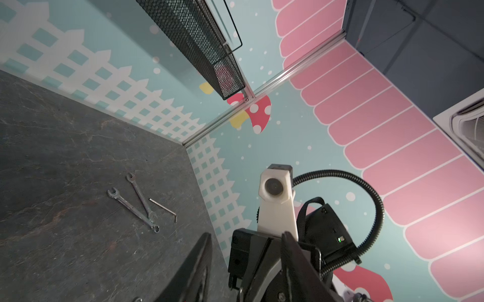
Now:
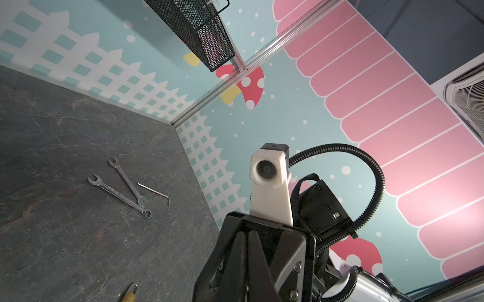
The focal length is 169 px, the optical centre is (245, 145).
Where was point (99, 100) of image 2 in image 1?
[123, 121]
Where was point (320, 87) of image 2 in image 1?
[323, 115]
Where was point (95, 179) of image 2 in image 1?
[114, 192]
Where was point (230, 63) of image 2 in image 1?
[240, 92]
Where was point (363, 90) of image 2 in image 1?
[365, 120]
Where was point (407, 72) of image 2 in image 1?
[406, 105]
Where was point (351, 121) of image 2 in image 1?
[353, 148]
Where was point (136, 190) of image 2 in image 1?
[148, 205]
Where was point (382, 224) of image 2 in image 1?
[390, 255]
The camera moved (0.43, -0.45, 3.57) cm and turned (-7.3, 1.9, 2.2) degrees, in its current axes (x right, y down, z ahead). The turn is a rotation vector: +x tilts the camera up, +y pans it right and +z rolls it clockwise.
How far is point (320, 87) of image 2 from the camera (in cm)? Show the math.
Same point in image 1: (323, 115)
Lens distortion: small
Corrected for the turn = (323, 115) rotated by (7.3, -1.9, -2.2) degrees = (317, 90)
Parallax in x = 317 - 320 = -3 px, too small to triangulate
Depth ≈ 70.2 cm
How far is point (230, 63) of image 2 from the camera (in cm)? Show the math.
Same point in image 1: (240, 92)
Lens distortion: small
Corrected for the turn = (240, 92) rotated by (7.3, -1.9, -2.2) degrees = (231, 67)
Parallax in y = 67 - 63 = 4 px, too small to triangulate
Depth ≈ 75.2 cm
